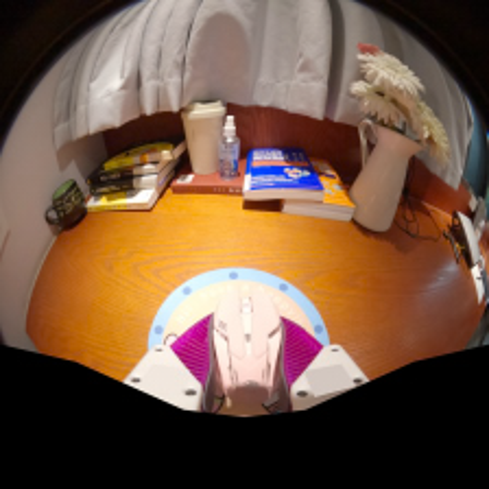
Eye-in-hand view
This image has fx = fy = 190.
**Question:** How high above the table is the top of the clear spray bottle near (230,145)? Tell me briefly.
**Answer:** It reaches 15.2 cm.

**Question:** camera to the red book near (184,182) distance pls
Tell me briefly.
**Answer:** Around 38.3 cm.

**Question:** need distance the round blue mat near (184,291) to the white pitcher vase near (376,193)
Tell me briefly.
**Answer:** 37.4 cm or so.

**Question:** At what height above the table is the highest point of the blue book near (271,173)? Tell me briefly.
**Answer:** It reaches 6.2 cm.

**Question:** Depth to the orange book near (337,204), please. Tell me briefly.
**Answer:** It's 32.9 cm away.

